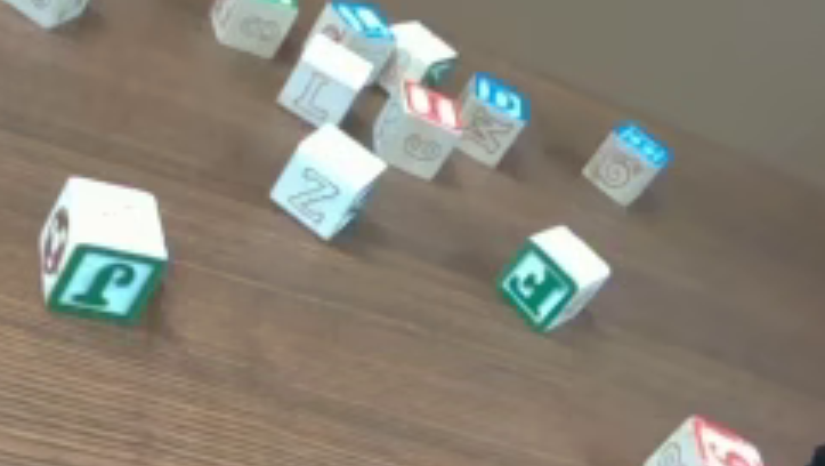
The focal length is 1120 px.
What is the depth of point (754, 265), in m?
0.61
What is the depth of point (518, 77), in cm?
67.8
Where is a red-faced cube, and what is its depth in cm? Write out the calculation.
Position in the image: (415, 125)
Edges: (381, 112), (454, 148)
Size in the image = √((454 − 381)² + (148 − 112)²) = 81 px
True size ≈ 3.7 cm
Depth = focal length × true size ÷ size in the image = 1120 × 3.7 ÷ 81 = 51.2 cm
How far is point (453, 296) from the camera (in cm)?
44.8
